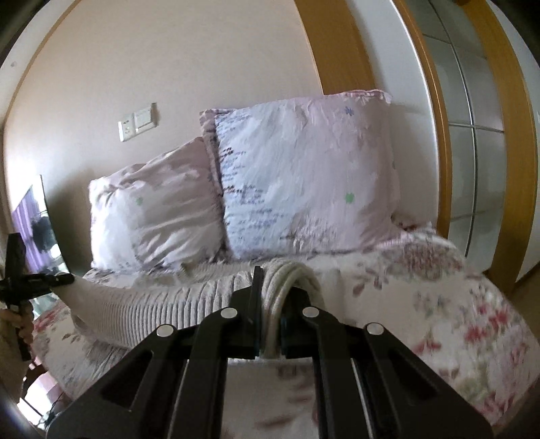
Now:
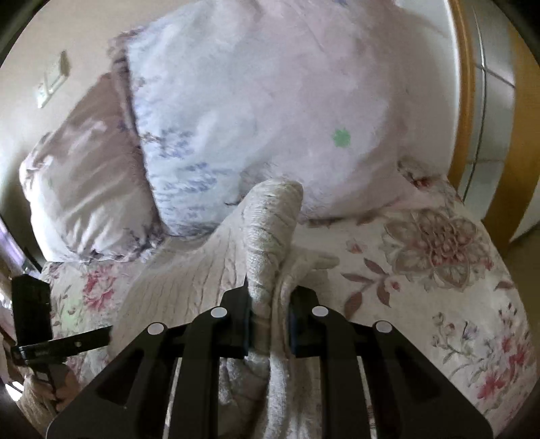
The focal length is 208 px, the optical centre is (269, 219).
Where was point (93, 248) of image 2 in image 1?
[162, 260]
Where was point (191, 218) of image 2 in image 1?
[254, 245]
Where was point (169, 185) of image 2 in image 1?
[243, 222]
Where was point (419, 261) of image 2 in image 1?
[402, 269]
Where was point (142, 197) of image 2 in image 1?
[217, 229]
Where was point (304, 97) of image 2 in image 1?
[329, 174]
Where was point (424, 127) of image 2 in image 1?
[411, 188]
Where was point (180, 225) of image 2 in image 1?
[244, 250]
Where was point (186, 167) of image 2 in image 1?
[257, 211]
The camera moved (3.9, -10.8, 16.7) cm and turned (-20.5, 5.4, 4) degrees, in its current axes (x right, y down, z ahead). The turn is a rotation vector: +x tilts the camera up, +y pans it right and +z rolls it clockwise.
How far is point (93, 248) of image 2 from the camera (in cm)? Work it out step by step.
Match in image 1: (162, 260)
Lens distortion: too large to triangulate
Depth ≈ 31.6 cm
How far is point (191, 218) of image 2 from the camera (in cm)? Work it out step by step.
Match in image 1: (254, 245)
Lens distortion: small
Corrected for the turn = (254, 245) rotated by (20.5, -5.4, -4) degrees = (233, 171)
Disparity in y = 171 - 218 = -47 px
Pixels from centre = 171 - 219 = -48 px
Depth = (focal length · move down - pixels from centre · move ahead) / disparity = (208 · (-10.8) - (-48) · 16.7) / (-47) = (-2246.4 - (-801.6)) / (-47) = -1444.8 / (-47) = 30.7 cm
